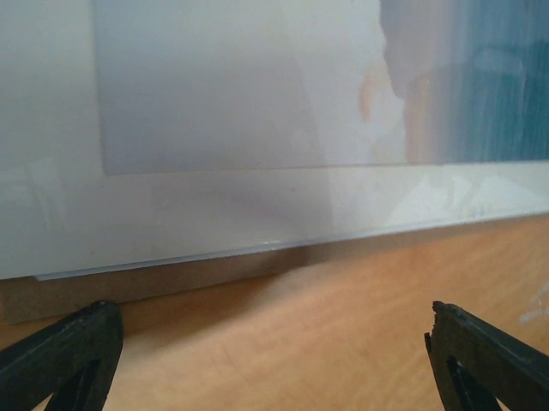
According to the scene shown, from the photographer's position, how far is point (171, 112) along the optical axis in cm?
9.5

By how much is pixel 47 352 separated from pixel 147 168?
5.0cm

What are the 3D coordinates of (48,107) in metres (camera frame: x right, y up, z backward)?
(-0.056, 0.024, -0.083)

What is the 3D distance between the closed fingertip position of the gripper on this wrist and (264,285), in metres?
0.023

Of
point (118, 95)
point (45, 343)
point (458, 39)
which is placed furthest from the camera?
point (458, 39)

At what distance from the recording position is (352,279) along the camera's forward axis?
0.133m

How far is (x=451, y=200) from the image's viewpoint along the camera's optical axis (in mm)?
149

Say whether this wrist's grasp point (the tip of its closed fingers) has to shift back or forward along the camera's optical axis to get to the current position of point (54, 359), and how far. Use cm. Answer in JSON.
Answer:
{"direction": "back", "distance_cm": 2.8}

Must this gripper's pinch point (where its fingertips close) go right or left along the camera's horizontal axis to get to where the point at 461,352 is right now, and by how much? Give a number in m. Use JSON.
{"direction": "right", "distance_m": 0.043}

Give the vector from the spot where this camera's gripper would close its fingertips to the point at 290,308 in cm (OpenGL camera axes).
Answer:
(0.6, -0.5, -2.8)

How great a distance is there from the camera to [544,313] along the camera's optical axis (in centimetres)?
20.0

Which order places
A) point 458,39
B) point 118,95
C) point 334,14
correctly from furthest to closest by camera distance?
point 458,39 > point 334,14 > point 118,95

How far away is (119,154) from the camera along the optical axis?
0.300ft

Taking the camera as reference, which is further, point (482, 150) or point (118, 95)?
point (482, 150)

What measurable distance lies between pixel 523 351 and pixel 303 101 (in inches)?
3.44

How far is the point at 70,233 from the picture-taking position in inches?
3.53

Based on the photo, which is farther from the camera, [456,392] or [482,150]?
[482,150]

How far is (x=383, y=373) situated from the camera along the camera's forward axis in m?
0.149

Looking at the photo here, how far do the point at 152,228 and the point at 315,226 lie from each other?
2.19 inches

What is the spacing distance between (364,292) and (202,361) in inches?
2.67

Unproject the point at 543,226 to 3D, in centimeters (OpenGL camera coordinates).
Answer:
(15.1, -1.3, -18.5)

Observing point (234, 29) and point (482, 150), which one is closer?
point (234, 29)

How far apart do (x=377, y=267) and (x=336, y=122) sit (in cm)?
6.2

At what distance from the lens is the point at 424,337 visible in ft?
0.513

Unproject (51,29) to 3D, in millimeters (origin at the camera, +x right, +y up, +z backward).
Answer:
(-54, 42, -81)

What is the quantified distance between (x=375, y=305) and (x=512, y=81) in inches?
4.77

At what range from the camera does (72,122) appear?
86 millimetres
